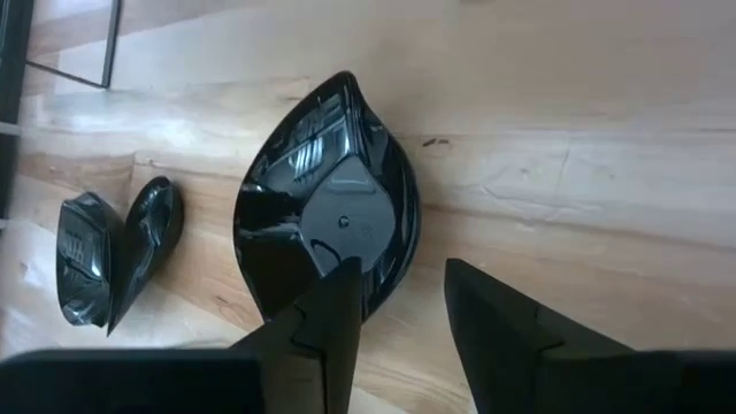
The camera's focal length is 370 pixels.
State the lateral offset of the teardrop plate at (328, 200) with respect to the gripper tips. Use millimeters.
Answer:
25 millimeters left.
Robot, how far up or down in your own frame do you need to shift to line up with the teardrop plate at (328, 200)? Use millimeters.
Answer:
11 millimeters up.
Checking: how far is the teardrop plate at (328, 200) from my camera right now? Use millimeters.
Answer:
134 millimeters.
